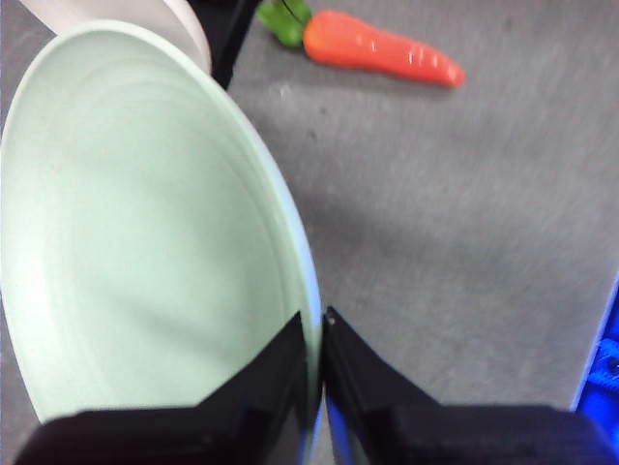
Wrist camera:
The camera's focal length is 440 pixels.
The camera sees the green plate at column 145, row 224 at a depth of 19 cm.
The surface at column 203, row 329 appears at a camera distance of 18 cm.
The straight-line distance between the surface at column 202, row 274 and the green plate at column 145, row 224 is 4 cm.
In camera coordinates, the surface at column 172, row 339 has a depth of 19 cm.
